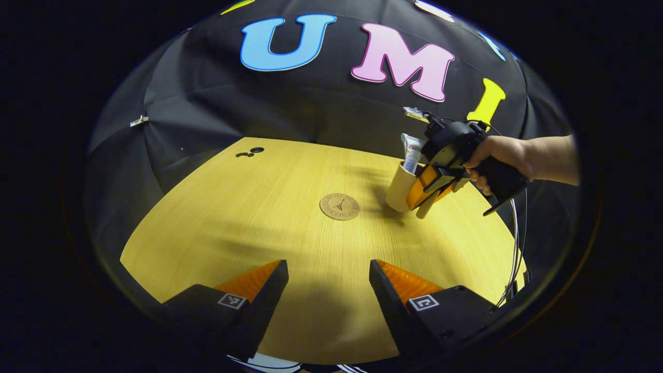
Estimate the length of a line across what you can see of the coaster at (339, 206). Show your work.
Actual size ~ 9.4 cm
Edges: (319, 202), (359, 210)
Size in the image = sqrt((359 - 319)**2 + (210 - 202)**2) = 41 px
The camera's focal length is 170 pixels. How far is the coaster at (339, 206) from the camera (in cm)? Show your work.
Depth = focal length * actual size / size in the image = 170 * 9.4 / 41 = 39.0 cm
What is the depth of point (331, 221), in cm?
33.4
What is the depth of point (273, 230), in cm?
28.9
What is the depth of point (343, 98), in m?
0.488
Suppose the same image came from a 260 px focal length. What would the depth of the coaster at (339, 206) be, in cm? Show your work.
Depth = focal length * actual size / size in the image = 260 * 9.4 / 41 = 59.6 cm
